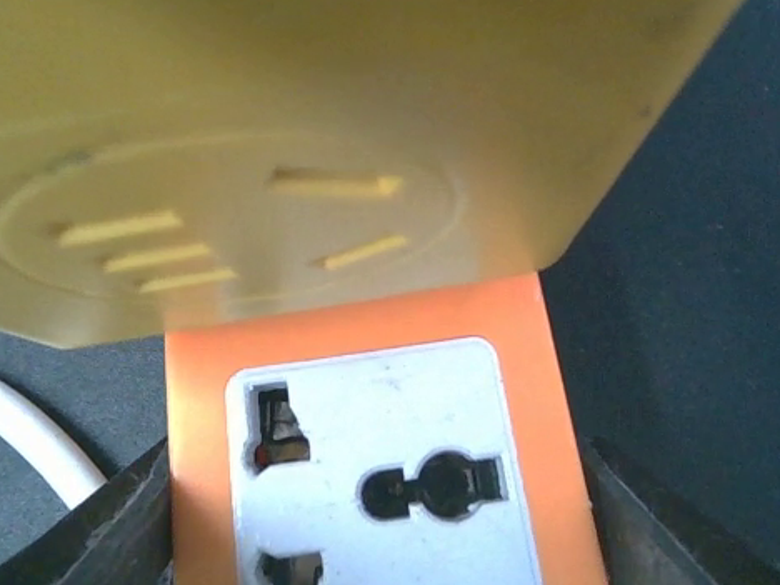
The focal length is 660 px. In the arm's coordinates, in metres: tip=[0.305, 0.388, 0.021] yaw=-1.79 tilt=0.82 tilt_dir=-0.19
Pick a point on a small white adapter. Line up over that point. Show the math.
Small white adapter: at (374, 462)
Going straight down, the gripper lands at: (388, 470)
Gap right in the picture ≈ -0.001 m
Gap up in the picture ≈ 0.001 m
Picture right, in the arm's axes = (cos(yaw), sin(yaw)) = (cos(-1.79), sin(-1.79)) = (-0.217, -0.976)
Picture up, in the arm's axes = (-sin(yaw), cos(yaw)) = (0.976, -0.217)
Move = gap right · picture right + gap up · picture up = -0.001 · (-0.217, -0.976) + 0.001 · (0.976, -0.217) = (0.001, 0.001) m
New position = tip + move = (0.305, 0.388) + (0.001, 0.001) = (0.306, 0.389) m
Distance to move = √(0.001² + 0.001²) = 0.001 m
Lined up already (within 0.02 m)? 0.001 < 0.02, so yes
